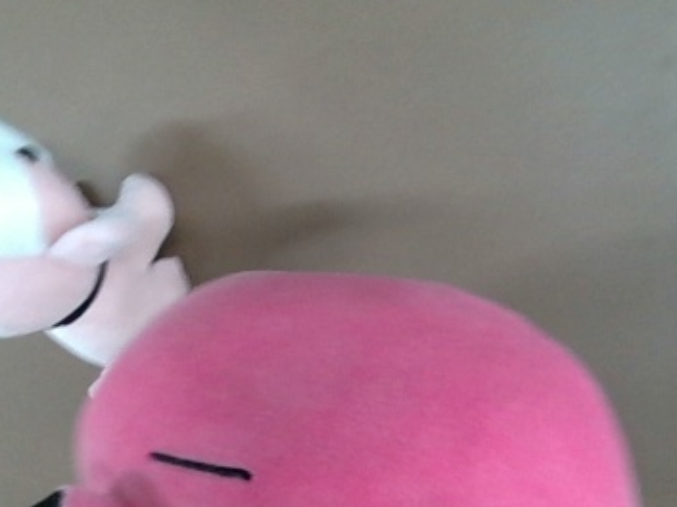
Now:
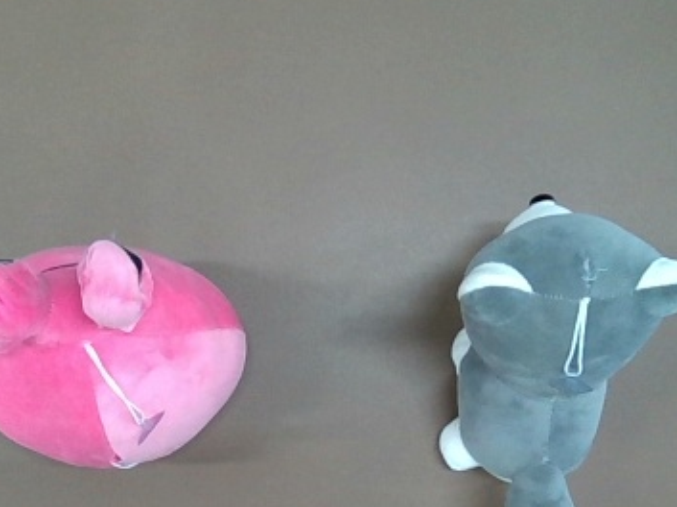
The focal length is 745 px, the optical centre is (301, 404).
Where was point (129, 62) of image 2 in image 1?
out of view
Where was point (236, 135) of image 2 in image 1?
out of view
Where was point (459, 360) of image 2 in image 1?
out of view
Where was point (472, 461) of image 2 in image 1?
out of view
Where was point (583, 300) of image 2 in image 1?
out of view
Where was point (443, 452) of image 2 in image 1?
out of view
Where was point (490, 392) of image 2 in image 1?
out of view
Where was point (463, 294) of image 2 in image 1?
out of view
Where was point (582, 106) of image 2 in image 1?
out of view
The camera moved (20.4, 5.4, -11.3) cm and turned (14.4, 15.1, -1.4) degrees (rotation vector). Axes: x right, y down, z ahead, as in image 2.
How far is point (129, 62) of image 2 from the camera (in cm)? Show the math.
In image 1: out of view, so can't triangulate
Depth ≈ 56.2 cm
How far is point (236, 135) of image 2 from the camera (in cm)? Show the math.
In image 1: out of view, so can't triangulate
Depth ≈ 56.5 cm
